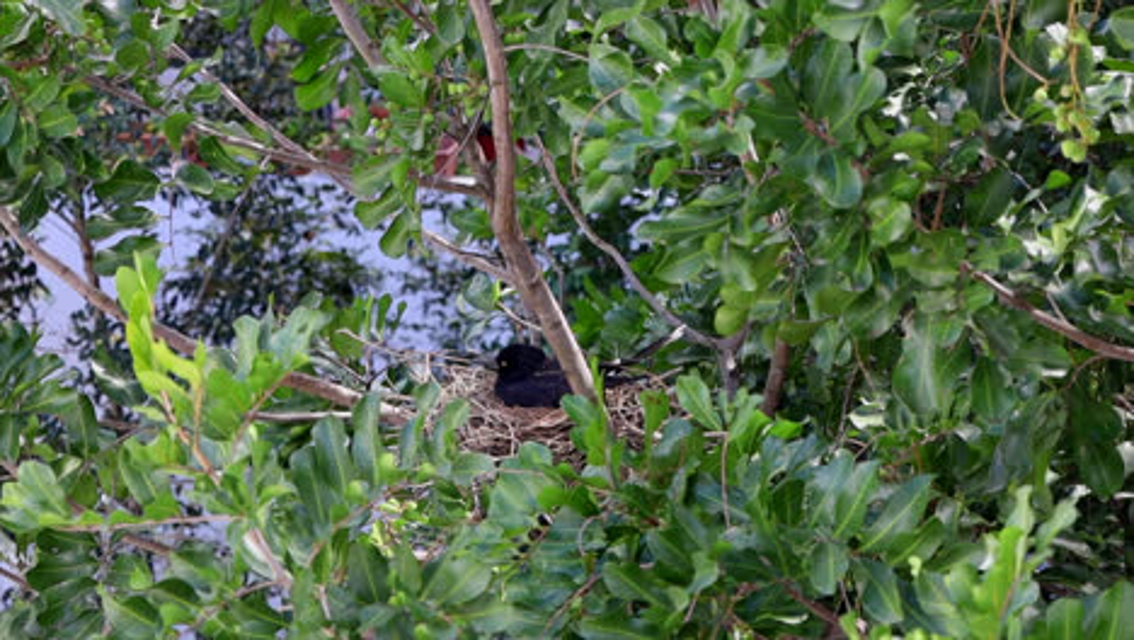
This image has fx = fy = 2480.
Does the thin branch at (619, 255) measure less than 0.031 m from side to side? (yes/no)
=> yes
how long the glossy green leaf at (897, 515) in real life
(Unit: meters)
=> Somewhere around 0.10 m.
Edge to edge, how wide is the green leaf at (929, 364), in meters?
=> About 0.07 m, judging by the image.
Actual length of the green leaf at (929, 364), please. (Unit: meters)
=> Roughly 0.11 m.
